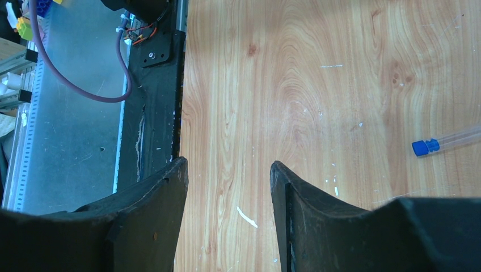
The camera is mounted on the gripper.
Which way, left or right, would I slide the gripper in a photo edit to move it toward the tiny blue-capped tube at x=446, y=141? Right
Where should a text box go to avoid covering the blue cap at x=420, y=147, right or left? Left
